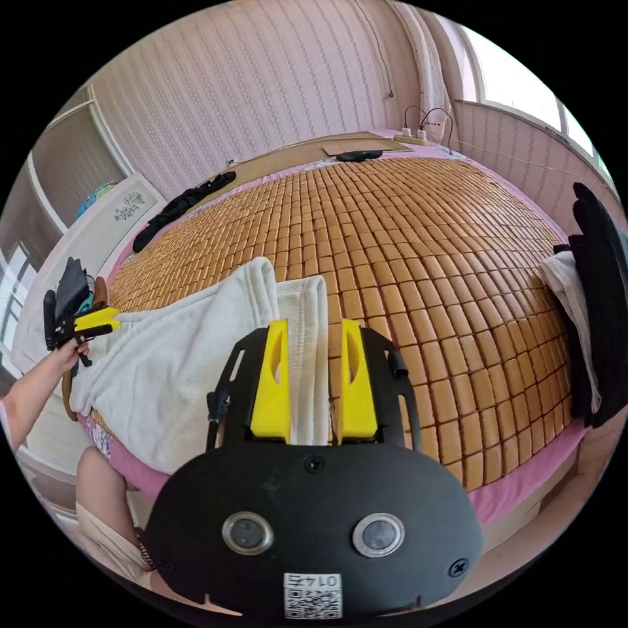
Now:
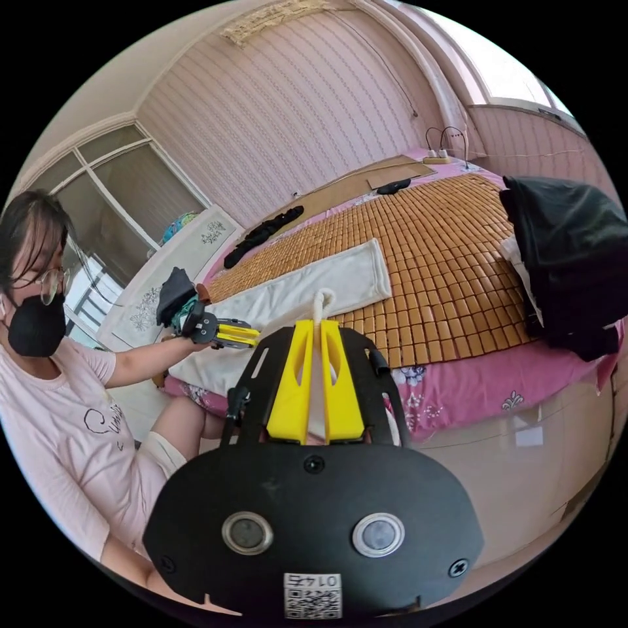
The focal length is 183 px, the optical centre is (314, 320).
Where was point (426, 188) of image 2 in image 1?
[404, 162]
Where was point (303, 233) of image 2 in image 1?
[227, 203]
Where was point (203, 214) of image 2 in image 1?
[122, 184]
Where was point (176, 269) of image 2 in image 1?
[71, 260]
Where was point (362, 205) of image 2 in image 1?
[315, 170]
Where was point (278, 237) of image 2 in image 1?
[196, 210]
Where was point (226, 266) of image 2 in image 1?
[134, 249]
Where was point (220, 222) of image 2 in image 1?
[140, 194]
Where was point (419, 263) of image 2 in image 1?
[430, 269]
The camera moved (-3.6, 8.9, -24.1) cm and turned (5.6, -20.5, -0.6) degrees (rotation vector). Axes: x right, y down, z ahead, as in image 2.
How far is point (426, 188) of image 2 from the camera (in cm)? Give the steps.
Match in image 1: (404, 162)
Lens distortion: too large to triangulate
Estimated depth ≈ 59.1 cm
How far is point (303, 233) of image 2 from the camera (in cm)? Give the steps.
Match in image 1: (227, 203)
Lens distortion: too large to triangulate
Estimated depth ≈ 89.2 cm
